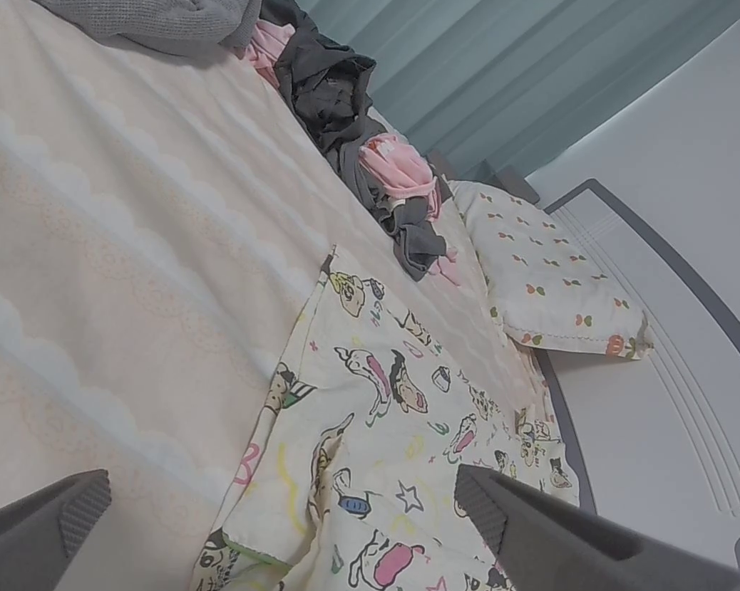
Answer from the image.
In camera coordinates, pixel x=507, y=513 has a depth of 7.4 cm.
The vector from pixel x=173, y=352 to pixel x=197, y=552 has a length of 8.6 cm.
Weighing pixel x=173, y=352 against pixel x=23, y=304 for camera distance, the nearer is pixel x=23, y=304.
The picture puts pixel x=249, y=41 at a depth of 44.3 cm.
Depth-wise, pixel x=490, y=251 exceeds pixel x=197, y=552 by 76.5 cm.
